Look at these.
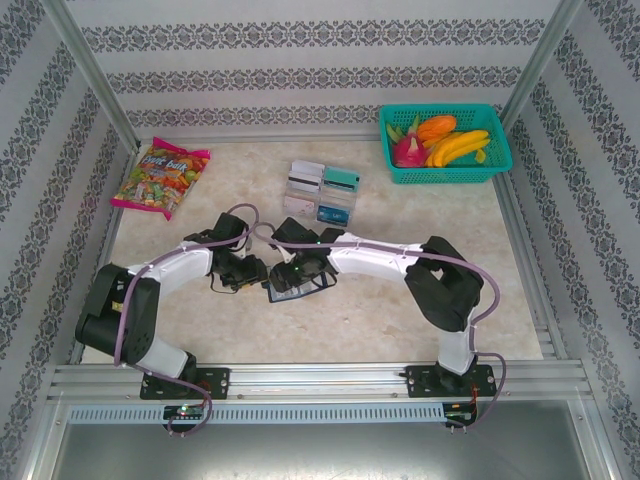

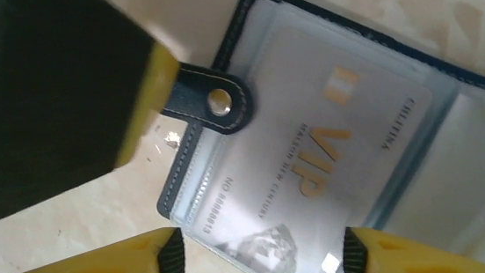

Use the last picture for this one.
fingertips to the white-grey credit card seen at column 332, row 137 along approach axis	3.8 cm
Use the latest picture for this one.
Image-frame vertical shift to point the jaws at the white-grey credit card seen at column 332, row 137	up
